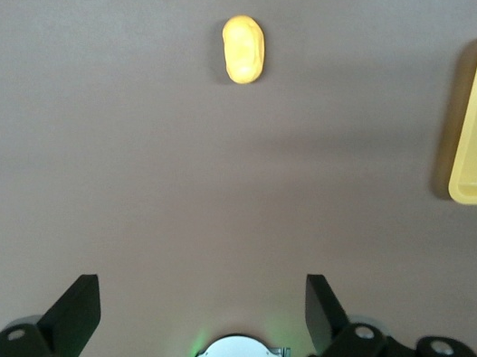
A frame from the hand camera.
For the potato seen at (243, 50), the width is 55 mm.
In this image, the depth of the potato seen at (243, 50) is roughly 463 mm.
